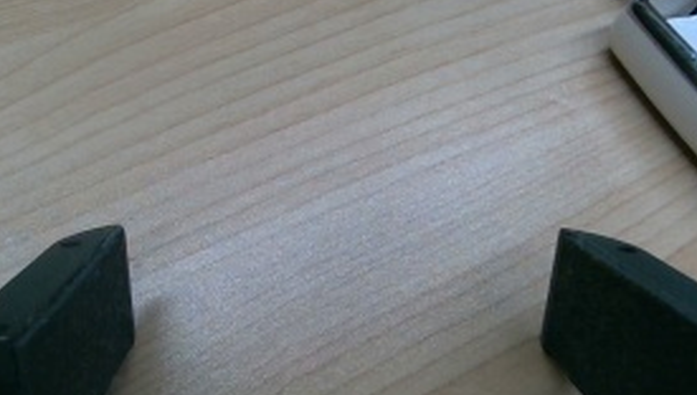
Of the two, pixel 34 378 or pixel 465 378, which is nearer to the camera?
pixel 34 378

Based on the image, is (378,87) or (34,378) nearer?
(34,378)

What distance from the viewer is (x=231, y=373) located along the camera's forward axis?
0.097m

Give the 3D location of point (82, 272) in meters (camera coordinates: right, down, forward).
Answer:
(-0.036, 0.010, 0.070)

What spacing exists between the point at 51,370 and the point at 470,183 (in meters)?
0.091

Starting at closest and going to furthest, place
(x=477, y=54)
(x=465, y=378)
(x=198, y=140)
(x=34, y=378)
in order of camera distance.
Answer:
(x=34, y=378)
(x=465, y=378)
(x=198, y=140)
(x=477, y=54)

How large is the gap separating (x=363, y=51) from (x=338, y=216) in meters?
0.048

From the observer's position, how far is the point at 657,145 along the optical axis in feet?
0.441

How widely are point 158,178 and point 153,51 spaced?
3.8 centimetres

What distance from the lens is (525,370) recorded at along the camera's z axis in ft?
0.339

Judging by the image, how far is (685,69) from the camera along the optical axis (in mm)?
128

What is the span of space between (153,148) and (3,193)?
0.033 m

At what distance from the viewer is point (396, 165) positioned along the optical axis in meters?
0.125

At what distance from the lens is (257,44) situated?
140mm

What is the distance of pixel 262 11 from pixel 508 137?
71 millimetres

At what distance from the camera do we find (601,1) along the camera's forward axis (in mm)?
160

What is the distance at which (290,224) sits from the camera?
114 mm

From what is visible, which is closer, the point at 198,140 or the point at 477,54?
the point at 198,140

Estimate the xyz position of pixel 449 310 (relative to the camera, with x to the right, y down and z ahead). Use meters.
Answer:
(0.019, 0.022, 0.108)

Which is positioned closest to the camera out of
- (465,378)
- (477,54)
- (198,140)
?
(465,378)

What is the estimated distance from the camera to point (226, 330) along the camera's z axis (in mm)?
101

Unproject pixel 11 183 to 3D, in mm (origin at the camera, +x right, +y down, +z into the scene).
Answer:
(-74, -3, 113)

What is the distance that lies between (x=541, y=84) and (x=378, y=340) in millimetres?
78
